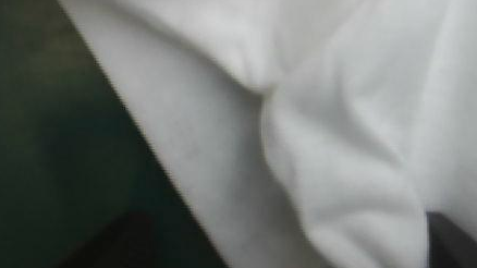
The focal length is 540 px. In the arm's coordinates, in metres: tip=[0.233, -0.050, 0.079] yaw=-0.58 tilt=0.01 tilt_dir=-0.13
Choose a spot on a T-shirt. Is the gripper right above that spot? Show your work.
T-shirt: at (351, 235)
Where the gripper would land: (287, 250)
Gap right in the picture ≈ 0.013 m
Gap up in the picture ≈ 0.012 m
Picture right, in the arm's axes = (cos(yaw), sin(yaw)) = (cos(-0.58), sin(-0.58)) = (0.836, -0.548)
Picture up, in the arm's axes = (-sin(yaw), cos(yaw)) = (0.548, 0.836)
Move = gap right × picture right + gap up × picture up = 0.013 × (0.836, -0.548) + 0.012 × (0.548, 0.836) = (0.017, 0.003) m
Target = tip + move = (0.233, -0.050) + (0.017, 0.003) = (0.250, -0.047) m
Distance to move = √(0.017² + 0.003²) = 0.017 m
Lined up (within 0.02 m)? 0.017 < 0.02, so yes
